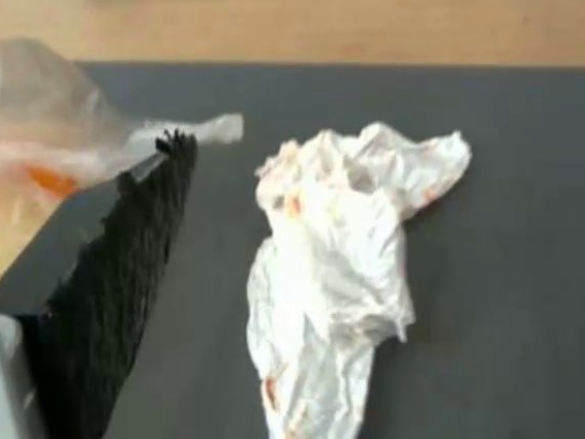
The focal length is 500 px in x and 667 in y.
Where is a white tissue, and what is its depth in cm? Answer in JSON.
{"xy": [328, 290], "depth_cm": 14.7}
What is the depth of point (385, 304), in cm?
14.4
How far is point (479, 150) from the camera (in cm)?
21.3
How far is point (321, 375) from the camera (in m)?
0.137
